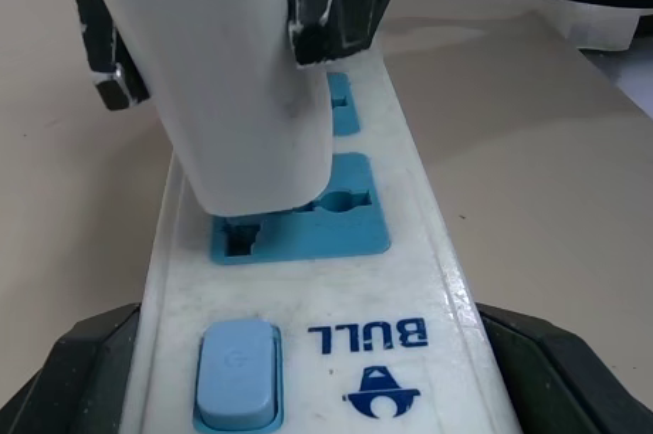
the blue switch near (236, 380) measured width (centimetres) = 1.2
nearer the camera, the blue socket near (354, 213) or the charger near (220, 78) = charger
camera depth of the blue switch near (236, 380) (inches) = 3.2
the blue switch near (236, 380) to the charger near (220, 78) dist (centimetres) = 4.2
